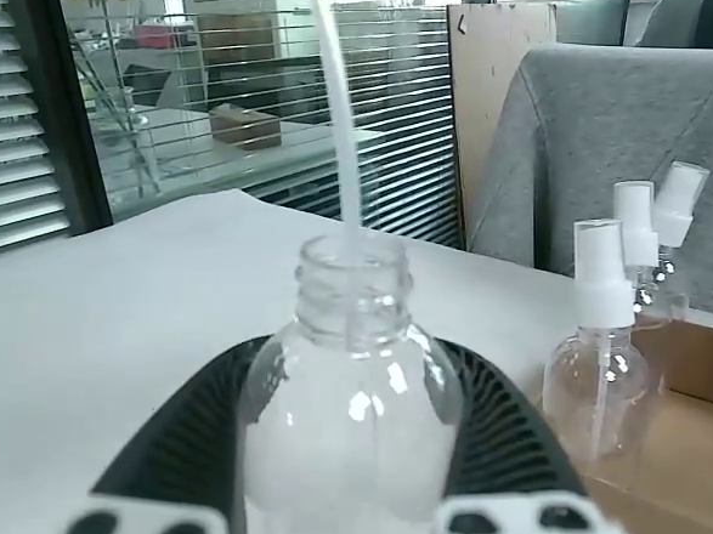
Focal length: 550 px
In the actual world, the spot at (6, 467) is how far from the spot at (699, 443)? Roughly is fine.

39 centimetres

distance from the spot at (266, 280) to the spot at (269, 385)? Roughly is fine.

43 centimetres

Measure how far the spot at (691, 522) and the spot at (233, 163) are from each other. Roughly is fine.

78 centimetres

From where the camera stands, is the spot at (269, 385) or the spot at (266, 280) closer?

the spot at (269, 385)

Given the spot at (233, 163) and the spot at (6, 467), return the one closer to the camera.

the spot at (6, 467)

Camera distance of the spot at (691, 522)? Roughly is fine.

20 centimetres

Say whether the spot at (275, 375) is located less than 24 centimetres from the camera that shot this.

yes

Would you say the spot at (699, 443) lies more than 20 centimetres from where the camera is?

yes

